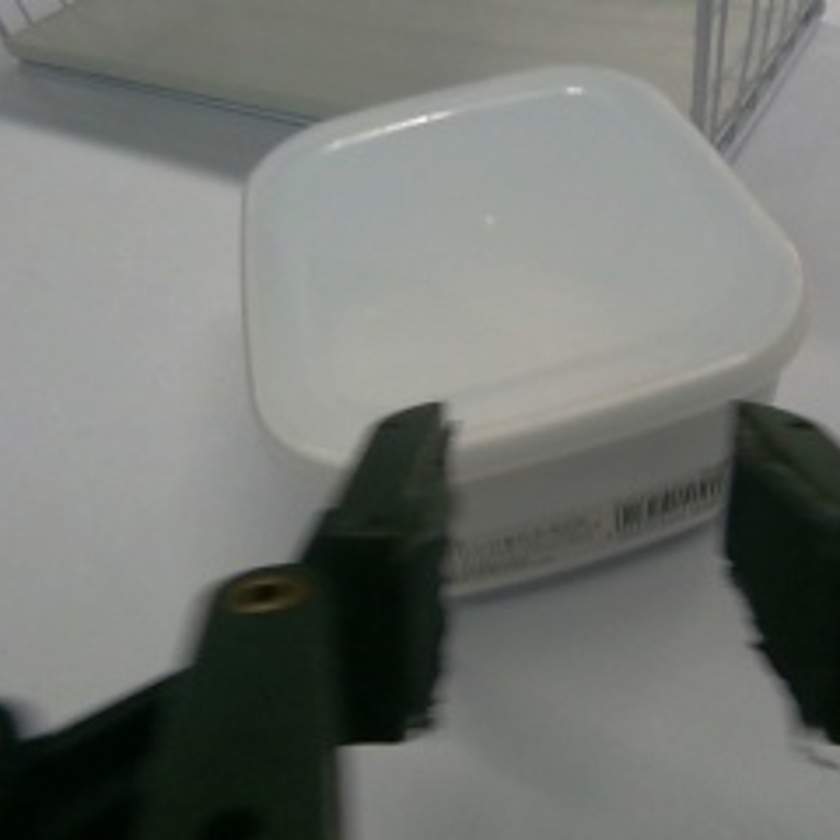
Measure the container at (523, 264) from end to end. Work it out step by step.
Real size ≈ 11.1 cm
Endpoints: (257, 392), (797, 257)
Size in pixels = √((797 - 257)² + (392 - 257)²) = 557 px
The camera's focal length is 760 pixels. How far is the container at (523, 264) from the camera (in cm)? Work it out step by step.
Depth = focal length × real size / size in pixels = 760 × 11.1 / 557 = 15.1 cm
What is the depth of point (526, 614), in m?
0.181
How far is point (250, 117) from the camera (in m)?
0.349
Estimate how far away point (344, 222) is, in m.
0.180
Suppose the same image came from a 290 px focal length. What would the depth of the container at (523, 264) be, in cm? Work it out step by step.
Depth = focal length × real size / size in pixels = 290 × 11.1 / 557 = 5.8 cm
